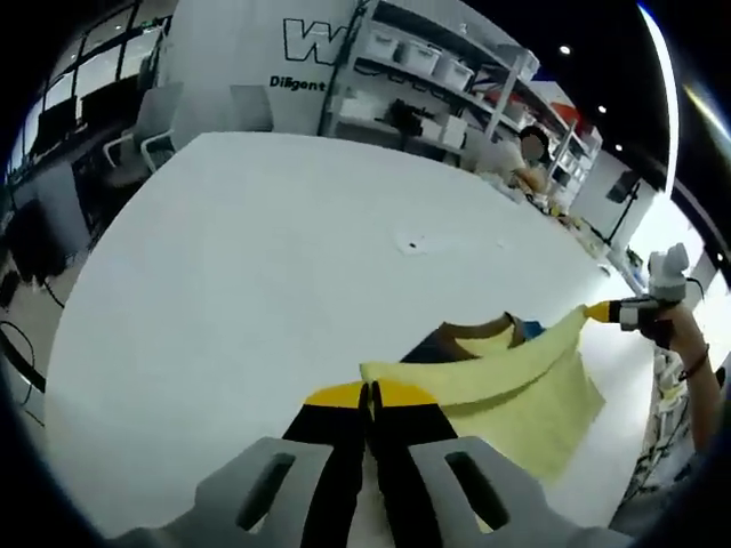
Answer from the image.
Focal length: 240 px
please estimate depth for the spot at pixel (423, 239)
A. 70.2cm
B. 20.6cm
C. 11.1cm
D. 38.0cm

D

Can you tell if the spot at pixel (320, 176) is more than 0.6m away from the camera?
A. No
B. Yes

A

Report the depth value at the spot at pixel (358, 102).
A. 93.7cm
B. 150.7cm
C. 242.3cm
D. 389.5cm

B

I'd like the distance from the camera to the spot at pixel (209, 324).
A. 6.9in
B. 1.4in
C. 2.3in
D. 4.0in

A

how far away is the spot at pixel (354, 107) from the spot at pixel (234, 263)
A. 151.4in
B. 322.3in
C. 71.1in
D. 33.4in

C

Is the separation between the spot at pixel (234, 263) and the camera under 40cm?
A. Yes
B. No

A

